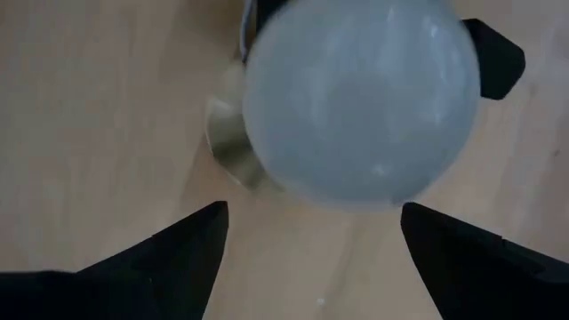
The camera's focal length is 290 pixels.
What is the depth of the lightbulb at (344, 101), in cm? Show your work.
Physical size ~ 6.1 cm
Endpoints: (243, 101), (477, 101)
Size in pixels = 477 - 243 = 234 px
Distance = focal length * physical size / size in pixels = 290 * 6.1 / 234 = 7.6 cm
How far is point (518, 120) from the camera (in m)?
0.26
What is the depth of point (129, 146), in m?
0.20
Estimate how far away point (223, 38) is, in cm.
20.9
